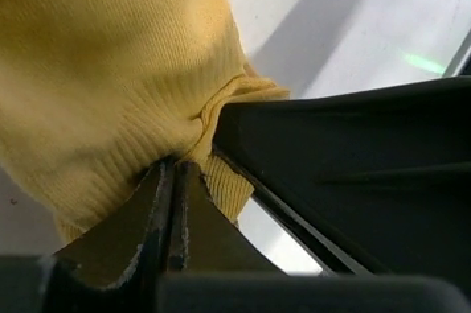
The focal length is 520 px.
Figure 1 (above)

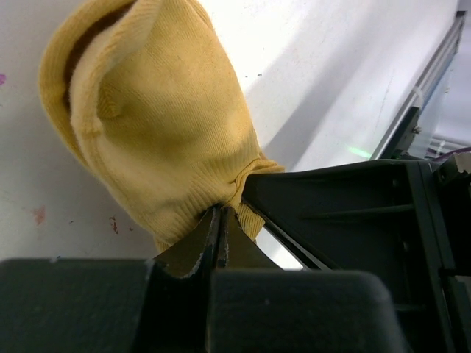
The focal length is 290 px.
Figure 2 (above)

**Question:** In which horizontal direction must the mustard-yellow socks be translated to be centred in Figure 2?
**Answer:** right

